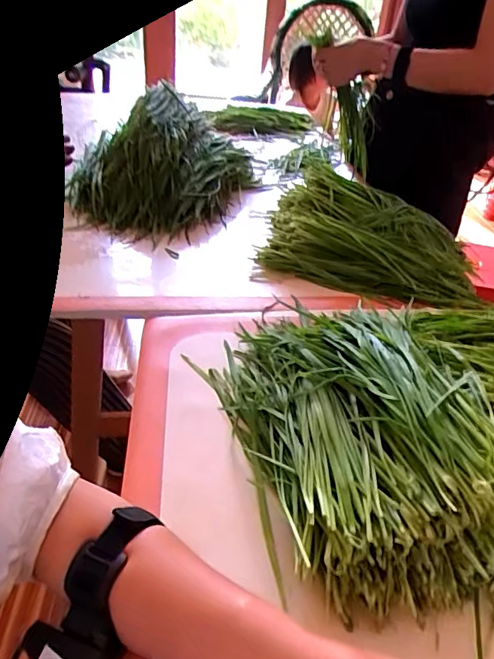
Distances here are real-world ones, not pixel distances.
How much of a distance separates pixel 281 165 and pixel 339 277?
0.503 m

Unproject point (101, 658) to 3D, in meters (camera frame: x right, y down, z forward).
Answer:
(-0.086, 0.195, 0.291)

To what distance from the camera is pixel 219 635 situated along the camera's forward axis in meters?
0.276

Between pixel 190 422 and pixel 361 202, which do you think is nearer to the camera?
pixel 190 422

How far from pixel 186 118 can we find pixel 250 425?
0.647m

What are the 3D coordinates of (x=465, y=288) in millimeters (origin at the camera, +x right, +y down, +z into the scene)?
(317, -60, 714)

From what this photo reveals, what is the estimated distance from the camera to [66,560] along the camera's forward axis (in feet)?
1.068

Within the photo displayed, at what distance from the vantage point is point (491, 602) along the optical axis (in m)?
0.363

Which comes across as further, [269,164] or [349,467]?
[269,164]

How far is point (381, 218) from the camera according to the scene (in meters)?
0.746

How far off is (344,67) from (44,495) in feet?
2.938

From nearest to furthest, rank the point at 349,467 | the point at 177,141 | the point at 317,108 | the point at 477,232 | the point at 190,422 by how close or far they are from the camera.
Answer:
the point at 349,467 → the point at 190,422 → the point at 177,141 → the point at 317,108 → the point at 477,232

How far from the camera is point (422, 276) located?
702 mm

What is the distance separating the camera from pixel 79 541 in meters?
0.326

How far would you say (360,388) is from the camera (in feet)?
1.378

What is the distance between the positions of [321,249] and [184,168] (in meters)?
0.291

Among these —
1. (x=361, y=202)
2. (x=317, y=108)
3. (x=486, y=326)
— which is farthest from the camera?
(x=317, y=108)

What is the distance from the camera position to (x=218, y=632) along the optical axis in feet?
0.910

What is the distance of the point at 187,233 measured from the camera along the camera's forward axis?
79.7 centimetres

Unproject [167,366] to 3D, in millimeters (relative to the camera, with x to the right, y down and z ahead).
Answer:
(-89, 41, 547)

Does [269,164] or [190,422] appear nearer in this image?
[190,422]

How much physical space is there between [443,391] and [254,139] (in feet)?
3.245

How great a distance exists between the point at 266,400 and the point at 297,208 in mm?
389
